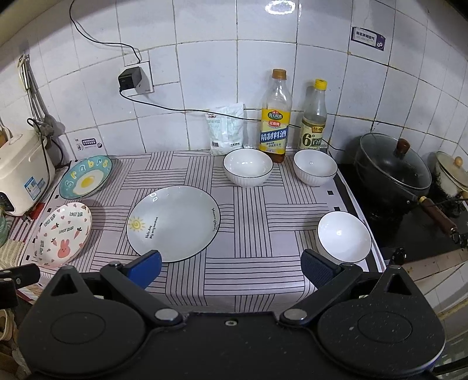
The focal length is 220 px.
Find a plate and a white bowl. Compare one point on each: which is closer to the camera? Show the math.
Plate: pixel (176, 221), depth ≈ 46.1 cm
White bowl: pixel (247, 168), depth ≈ 55.5 cm
Comparison: 46.1 < 55.5
Answer: plate
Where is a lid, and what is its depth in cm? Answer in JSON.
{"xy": [402, 164], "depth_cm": 51.8}
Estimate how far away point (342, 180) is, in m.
0.558
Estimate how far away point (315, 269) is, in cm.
10.9
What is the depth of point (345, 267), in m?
0.086
